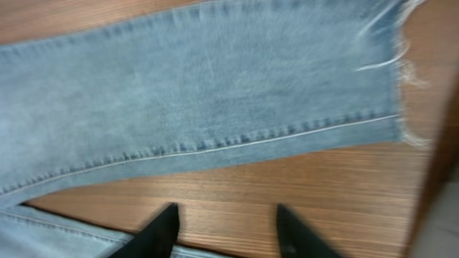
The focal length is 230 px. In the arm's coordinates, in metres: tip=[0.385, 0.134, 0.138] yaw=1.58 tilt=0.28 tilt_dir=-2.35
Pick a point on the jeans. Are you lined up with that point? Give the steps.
Jeans: pixel (216, 83)
Where the gripper would land: (257, 131)
Gap right in the image ≈ -0.043 m
Gap up in the image ≈ 0.046 m
Image right, in the arm's axes = (cos(yaw), sin(yaw)) = (cos(1.58), sin(1.58)) = (-0.009, 1.000)
Image up, in the arm's axes = (-sin(yaw), cos(yaw)) = (-1.000, -0.009)
Move = gap right * image right + gap up * image up = -0.043 * (-0.009, 1.000) + 0.046 * (-1.000, -0.009) = (-0.046, -0.043) m
Target = tip + move = (0.385, 0.134) + (-0.046, -0.043) = (0.339, 0.091) m
Length of the move = sqrt((-0.046)^2 + (-0.043)^2) = 0.063 m
Lined up (within 0.02 m)? 0.063 >= 0.02, so no
